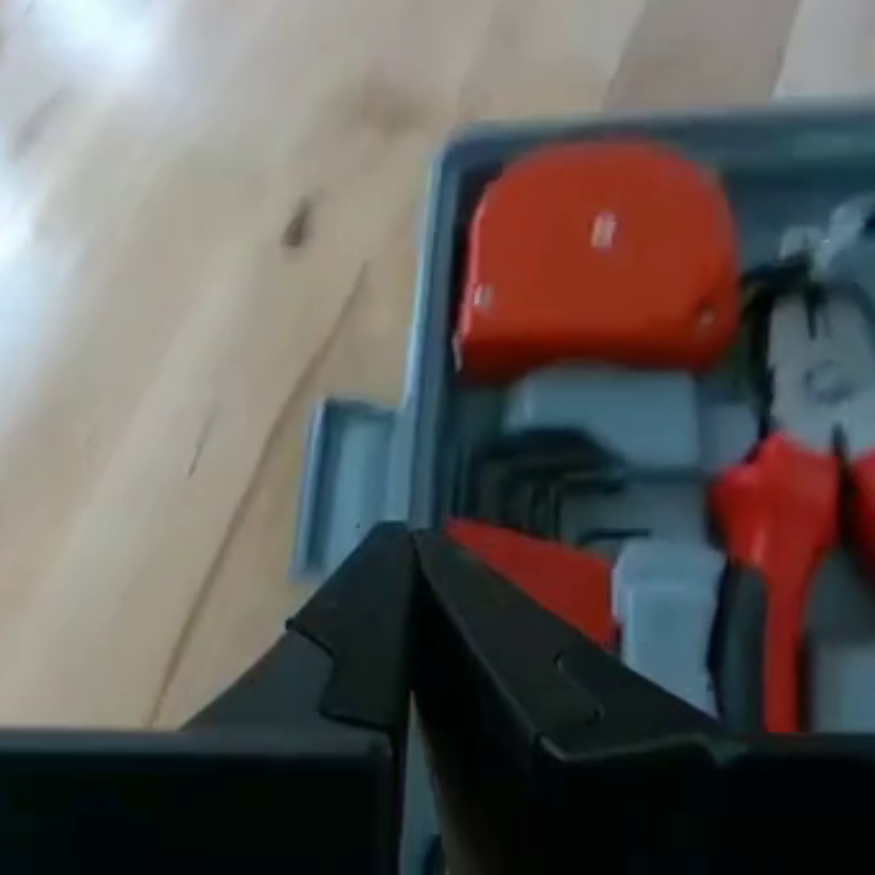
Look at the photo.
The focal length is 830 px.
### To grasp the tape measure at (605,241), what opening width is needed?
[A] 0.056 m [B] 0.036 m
A

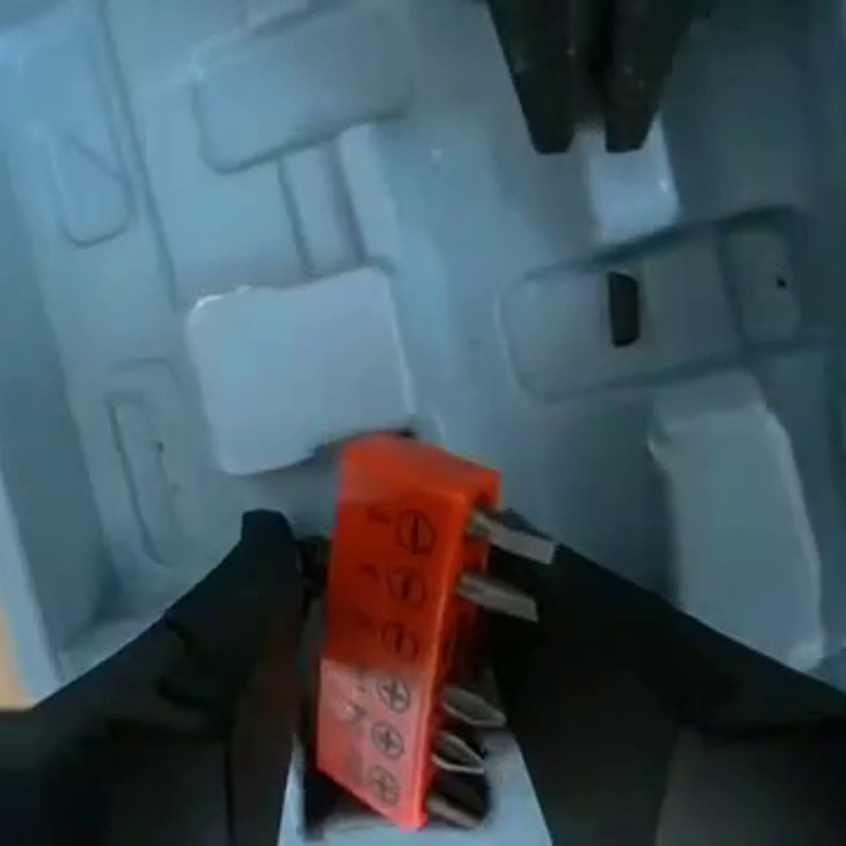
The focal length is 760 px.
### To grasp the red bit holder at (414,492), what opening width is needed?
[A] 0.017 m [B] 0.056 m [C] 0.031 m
A

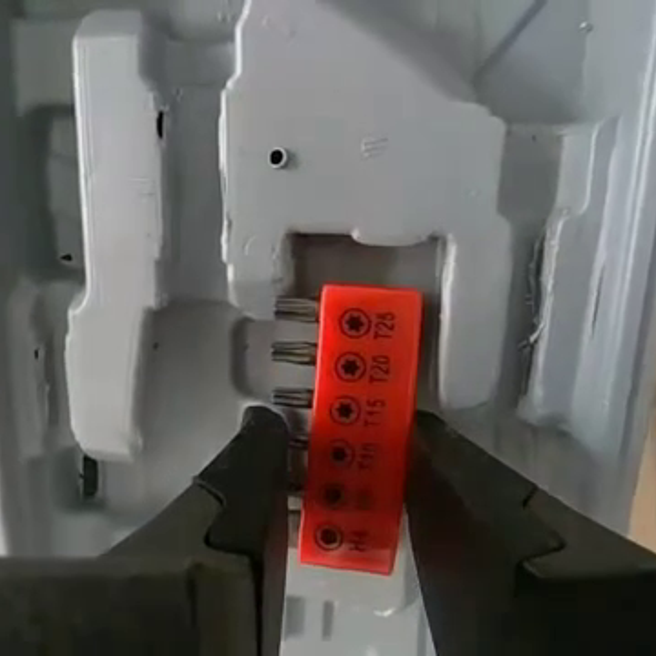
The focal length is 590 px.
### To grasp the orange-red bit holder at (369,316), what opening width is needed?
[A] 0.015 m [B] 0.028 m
A

